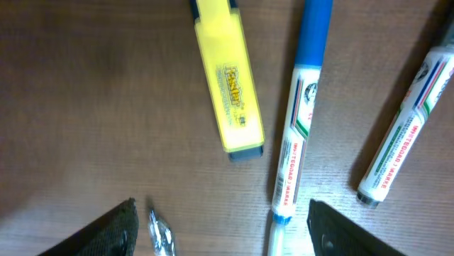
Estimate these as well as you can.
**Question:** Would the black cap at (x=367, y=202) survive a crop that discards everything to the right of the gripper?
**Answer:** no

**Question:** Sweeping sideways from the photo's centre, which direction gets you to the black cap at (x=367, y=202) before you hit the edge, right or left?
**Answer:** right

